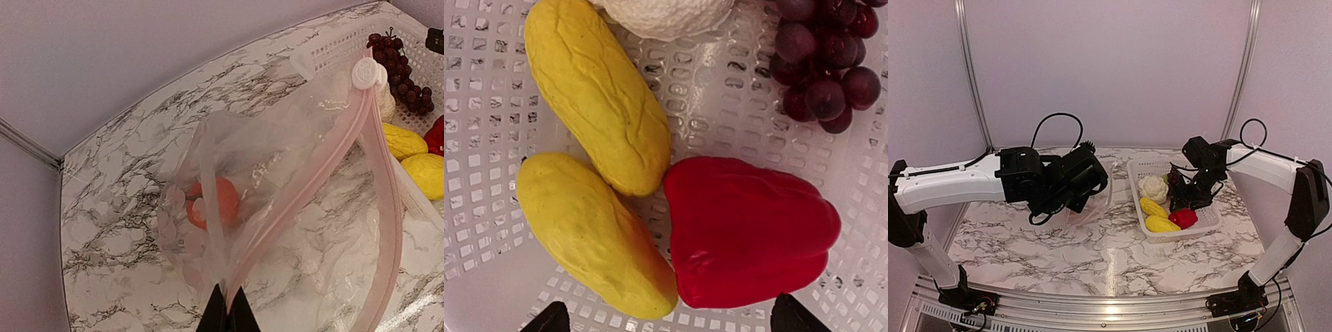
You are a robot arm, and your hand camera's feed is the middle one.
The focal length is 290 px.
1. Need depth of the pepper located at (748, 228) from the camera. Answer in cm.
11.3 centimetres
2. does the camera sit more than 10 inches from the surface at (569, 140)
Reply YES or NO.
NO
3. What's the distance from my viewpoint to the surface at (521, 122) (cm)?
16.0 centimetres
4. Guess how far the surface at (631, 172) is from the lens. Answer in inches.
5.5 inches
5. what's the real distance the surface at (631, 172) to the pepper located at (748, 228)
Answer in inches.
2.4 inches
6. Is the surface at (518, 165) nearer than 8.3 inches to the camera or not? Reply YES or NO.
YES
